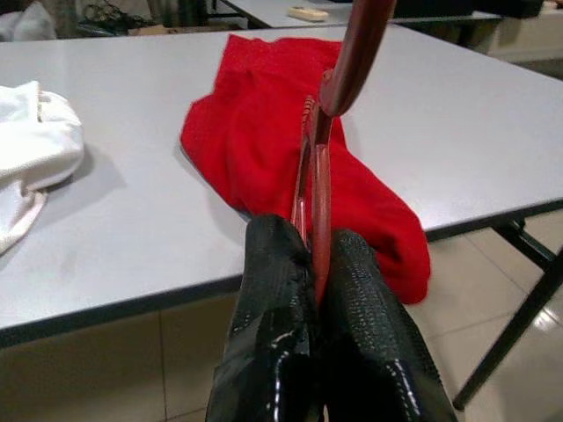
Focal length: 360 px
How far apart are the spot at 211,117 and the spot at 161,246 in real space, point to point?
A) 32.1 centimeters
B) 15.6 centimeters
B

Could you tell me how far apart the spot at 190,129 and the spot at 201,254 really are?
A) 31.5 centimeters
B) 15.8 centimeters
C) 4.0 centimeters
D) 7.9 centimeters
B

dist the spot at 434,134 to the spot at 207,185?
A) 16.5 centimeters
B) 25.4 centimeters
B

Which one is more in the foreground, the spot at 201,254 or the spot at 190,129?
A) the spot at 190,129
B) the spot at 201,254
B

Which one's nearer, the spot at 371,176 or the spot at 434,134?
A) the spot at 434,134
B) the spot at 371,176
B

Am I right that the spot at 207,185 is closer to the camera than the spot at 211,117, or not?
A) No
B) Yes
B

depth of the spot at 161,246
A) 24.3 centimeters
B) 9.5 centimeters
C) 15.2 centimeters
A

